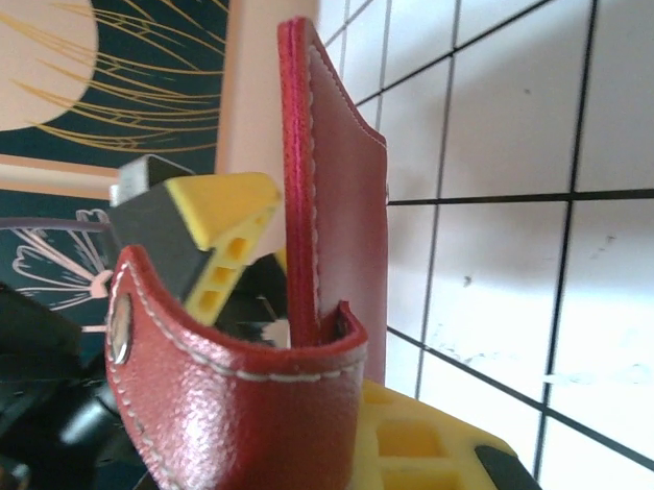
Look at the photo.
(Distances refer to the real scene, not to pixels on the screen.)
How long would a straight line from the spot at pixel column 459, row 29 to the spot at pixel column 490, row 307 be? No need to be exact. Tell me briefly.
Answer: It's about 0.18 m.
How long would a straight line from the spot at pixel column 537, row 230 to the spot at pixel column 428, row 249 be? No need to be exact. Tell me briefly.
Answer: It's about 0.09 m.
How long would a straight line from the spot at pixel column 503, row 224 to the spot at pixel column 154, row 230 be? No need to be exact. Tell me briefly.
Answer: It's about 0.18 m.
